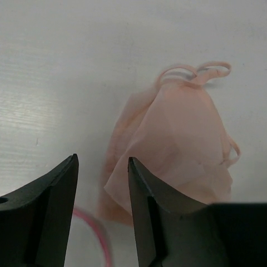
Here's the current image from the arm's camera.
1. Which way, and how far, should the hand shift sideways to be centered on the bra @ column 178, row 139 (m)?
0.066 right
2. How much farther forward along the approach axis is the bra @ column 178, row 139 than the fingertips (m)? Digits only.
0.041
